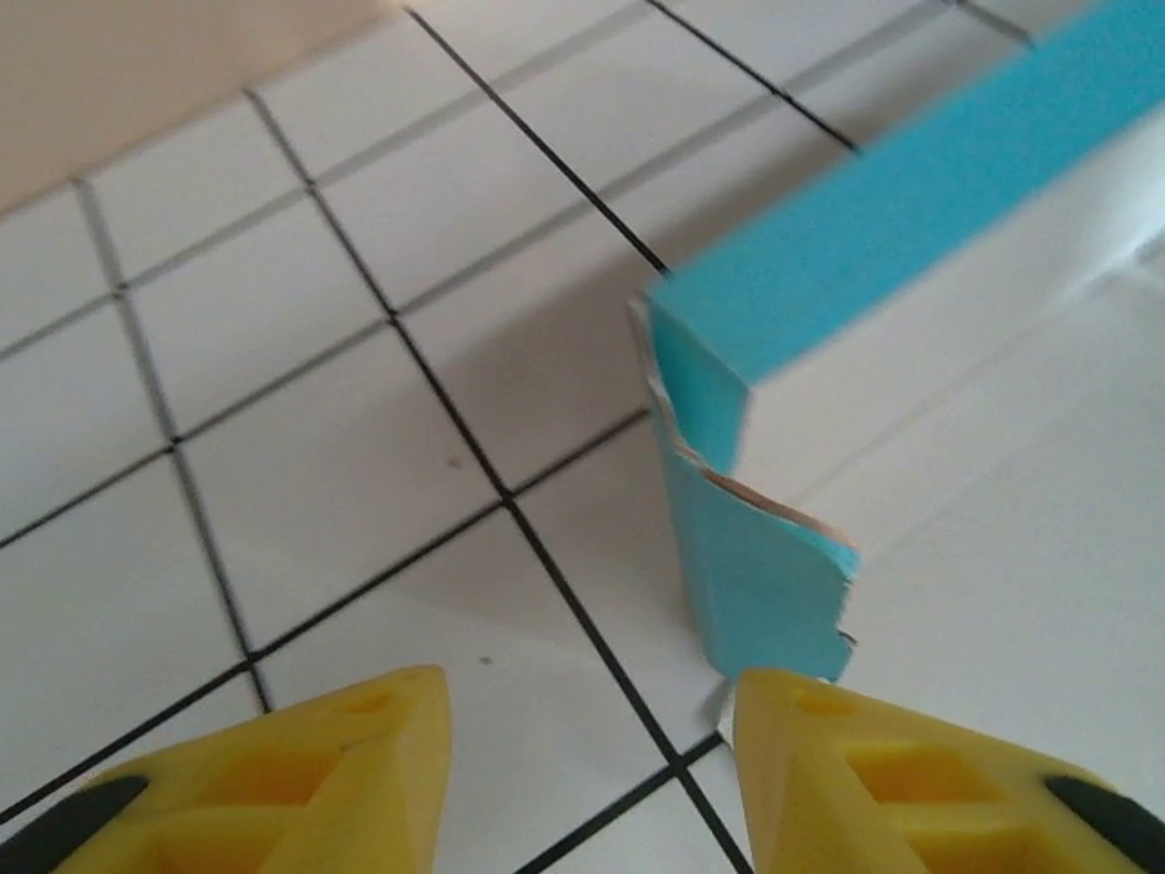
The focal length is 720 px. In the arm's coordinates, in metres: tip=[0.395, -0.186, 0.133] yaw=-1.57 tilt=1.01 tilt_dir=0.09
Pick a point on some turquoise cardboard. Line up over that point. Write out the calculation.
Turquoise cardboard: at (767, 295)
Where the gripper would land: (652, 791)
Offset right in the picture ≈ 0.030 m
Offset up in the picture ≈ 0.061 m
Picture right, in the arm's axes = (cos(yaw), sin(yaw)) = (cos(-1.57), sin(-1.57)) = (0.001, -1.000)
Picture up, in the arm's axes = (-sin(yaw), cos(yaw)) = (1.000, 0.001)
Move = offset right × picture right + offset up × picture up = 0.030 × (0.001, -1.000) + 0.061 × (1.000, 0.001) = (0.061, -0.030) m
New position = tip + move = (0.395, -0.186) + (0.061, -0.030) = (0.456, -0.216) m
Distance to move = √(0.061² + (-0.030)²) = 0.068 m
Lined up to begin with (within 0.02 m)? 0.068 ≥ 0.02, so no
